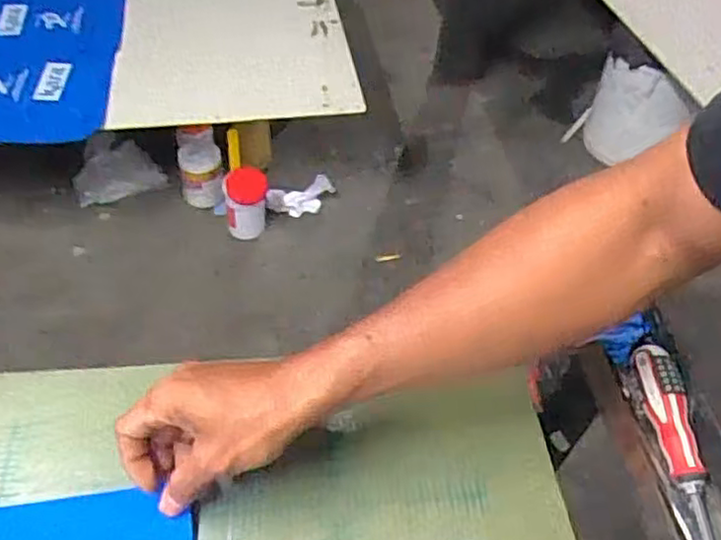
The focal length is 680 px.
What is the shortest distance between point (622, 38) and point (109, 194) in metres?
1.301

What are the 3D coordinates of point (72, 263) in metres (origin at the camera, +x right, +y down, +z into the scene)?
(-0.639, -0.014, 1.482)

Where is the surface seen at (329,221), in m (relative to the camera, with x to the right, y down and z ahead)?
(-0.079, -0.125, 1.733)

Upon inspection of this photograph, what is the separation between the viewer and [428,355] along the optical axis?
39.8cm

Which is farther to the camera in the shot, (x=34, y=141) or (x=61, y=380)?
(x=34, y=141)

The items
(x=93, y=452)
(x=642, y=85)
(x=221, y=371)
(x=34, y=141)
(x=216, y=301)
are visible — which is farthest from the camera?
(x=642, y=85)

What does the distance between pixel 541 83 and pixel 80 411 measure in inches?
81.60

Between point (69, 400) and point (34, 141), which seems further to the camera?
point (34, 141)

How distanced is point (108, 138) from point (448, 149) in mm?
873

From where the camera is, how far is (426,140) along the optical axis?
1.742 meters

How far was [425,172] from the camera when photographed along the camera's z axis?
178.4 cm

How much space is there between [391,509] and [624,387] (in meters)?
0.206

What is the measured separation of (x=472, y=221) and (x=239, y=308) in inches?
26.41

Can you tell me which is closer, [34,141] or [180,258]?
[34,141]

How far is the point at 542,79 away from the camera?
225.8 cm

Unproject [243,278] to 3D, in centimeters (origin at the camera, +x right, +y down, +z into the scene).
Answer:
(-26.5, 1.9, 152.0)

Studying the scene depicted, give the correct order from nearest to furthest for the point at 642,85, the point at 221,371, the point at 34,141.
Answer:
the point at 221,371, the point at 34,141, the point at 642,85

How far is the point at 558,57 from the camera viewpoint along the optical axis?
2329mm

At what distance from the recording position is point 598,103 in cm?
179.7

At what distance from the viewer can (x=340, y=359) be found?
1.289 ft

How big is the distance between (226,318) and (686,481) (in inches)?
46.23

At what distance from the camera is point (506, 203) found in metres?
1.935

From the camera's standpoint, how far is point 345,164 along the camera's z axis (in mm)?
1637
